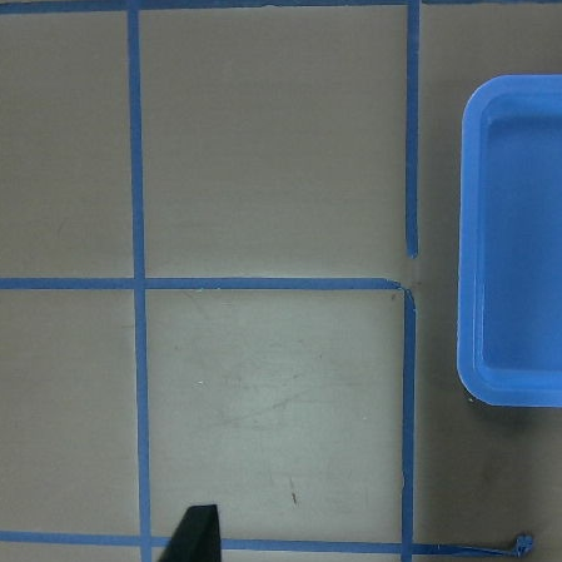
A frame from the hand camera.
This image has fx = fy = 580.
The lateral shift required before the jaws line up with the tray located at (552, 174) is 153 mm to the right.
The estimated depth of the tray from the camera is 493 mm.
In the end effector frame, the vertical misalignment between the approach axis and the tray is 127 mm up.
